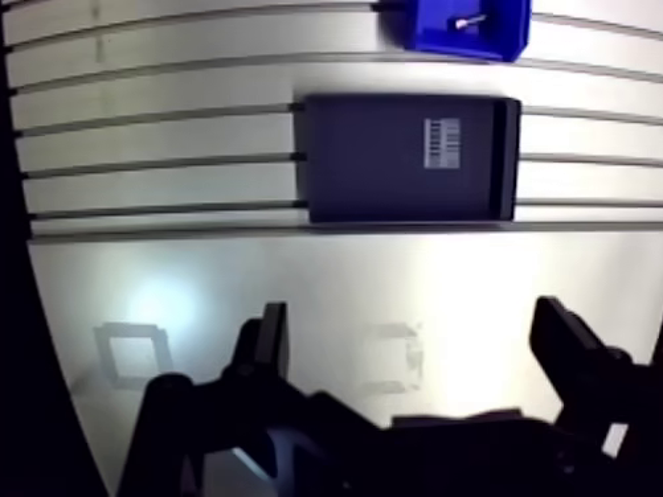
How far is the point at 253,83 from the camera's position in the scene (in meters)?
0.48

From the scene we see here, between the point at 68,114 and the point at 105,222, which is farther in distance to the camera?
the point at 105,222

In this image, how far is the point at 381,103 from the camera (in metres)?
0.48

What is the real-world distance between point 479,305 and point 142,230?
1.261ft

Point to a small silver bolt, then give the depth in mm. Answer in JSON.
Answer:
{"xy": [466, 24], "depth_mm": 447}

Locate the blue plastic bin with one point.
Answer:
(426,37)

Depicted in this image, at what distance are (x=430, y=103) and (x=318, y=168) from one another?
129mm

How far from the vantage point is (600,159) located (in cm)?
50.9

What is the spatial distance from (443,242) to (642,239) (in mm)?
252

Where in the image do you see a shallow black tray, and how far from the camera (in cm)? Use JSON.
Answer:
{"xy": [360, 172], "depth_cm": 50.5}

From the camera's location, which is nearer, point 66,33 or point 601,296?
point 66,33

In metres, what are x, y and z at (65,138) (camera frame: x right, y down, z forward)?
(-0.290, -0.122, 0.492)

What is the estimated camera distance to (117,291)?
0.54 meters

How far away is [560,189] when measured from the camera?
51.6 cm

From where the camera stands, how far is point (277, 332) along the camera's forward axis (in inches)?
5.68

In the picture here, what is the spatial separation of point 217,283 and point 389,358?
21.3 cm

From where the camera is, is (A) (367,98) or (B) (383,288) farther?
(B) (383,288)

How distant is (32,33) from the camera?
44.8 cm

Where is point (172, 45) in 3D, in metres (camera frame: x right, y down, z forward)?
(-0.158, -0.204, 0.462)

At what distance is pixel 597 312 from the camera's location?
562 millimetres
